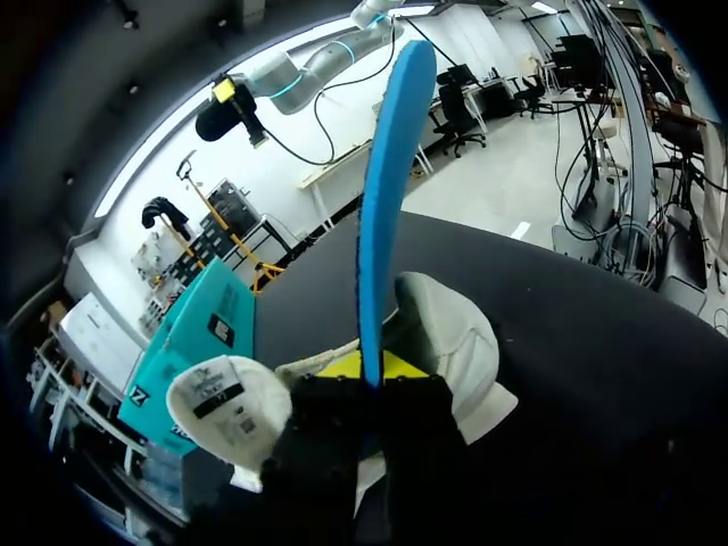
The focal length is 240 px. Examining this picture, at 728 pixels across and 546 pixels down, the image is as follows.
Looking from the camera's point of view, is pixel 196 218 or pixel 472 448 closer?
pixel 472 448

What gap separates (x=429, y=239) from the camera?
1.176ft

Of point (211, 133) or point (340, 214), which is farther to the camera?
point (340, 214)

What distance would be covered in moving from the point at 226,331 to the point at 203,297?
78 mm

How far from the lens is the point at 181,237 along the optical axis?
6.357 feet

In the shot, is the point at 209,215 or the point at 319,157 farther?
the point at 319,157

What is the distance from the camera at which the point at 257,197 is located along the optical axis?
2622 mm

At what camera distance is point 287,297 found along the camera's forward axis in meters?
0.487

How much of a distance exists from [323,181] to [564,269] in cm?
301.8

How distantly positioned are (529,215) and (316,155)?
2.483 metres

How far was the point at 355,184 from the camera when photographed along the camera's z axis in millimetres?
3106

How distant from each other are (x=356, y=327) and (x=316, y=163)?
2.713 metres

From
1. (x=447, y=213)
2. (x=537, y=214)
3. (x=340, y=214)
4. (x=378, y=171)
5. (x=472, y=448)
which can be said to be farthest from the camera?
(x=340, y=214)

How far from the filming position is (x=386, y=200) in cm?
8.2

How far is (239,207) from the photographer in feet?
7.541

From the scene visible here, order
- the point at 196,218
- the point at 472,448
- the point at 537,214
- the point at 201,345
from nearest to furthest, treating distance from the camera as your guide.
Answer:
the point at 472,448 < the point at 201,345 < the point at 537,214 < the point at 196,218

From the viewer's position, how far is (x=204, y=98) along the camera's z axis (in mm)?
1746

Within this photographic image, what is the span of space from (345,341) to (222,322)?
0.248 meters

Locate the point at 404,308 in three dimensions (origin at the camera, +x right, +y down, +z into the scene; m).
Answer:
(0.020, 0.023, 0.134)

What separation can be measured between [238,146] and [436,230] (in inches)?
114.36

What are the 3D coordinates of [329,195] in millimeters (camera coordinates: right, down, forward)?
(-514, -955, 2999)

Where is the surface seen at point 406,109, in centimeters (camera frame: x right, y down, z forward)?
(1.3, -5.6, 7.1)

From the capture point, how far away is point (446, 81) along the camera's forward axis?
6.850ft
